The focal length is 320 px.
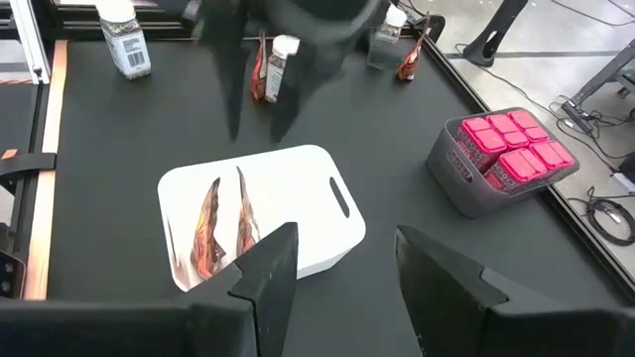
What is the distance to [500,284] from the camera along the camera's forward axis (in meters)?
0.066

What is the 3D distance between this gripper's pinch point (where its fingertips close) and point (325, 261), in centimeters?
24.7

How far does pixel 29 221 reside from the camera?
35.9 centimetres

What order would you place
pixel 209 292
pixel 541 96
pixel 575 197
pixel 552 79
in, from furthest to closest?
pixel 552 79 → pixel 541 96 → pixel 575 197 → pixel 209 292

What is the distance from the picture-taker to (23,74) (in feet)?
1.548

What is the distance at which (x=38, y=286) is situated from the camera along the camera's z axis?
324mm

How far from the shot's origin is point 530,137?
0.493 meters

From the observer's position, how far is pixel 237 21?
0.190 meters

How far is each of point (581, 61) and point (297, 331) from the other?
12.148ft

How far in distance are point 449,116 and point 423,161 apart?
0.490 feet

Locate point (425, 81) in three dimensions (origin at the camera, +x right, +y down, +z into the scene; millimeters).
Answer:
(224, -208, 678)

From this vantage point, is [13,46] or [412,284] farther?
[13,46]

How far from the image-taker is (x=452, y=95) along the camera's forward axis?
26.36 inches

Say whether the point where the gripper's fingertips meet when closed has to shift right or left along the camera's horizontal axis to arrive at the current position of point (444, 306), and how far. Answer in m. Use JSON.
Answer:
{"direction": "right", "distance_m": 0.018}

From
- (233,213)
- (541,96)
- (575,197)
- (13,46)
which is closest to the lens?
(233,213)

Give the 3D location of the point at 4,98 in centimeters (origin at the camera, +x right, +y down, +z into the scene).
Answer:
(-43.9, -11.3, 44.4)

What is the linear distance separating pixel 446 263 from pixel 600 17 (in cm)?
485.9

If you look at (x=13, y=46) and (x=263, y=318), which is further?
(x=13, y=46)

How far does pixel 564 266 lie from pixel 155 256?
564mm

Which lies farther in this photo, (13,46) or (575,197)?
(575,197)

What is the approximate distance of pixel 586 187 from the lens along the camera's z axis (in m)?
1.889

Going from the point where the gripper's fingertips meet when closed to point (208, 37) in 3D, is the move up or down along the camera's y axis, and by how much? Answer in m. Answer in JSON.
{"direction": "up", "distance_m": 0.103}

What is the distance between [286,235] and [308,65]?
155mm

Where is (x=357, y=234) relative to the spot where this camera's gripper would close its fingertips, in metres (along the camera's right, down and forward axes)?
(0.031, 0.040, 0.235)

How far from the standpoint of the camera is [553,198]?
0.532 meters

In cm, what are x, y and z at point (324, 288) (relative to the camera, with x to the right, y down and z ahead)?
(0.7, 12.9, 38.2)

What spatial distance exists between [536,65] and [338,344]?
10.323 feet
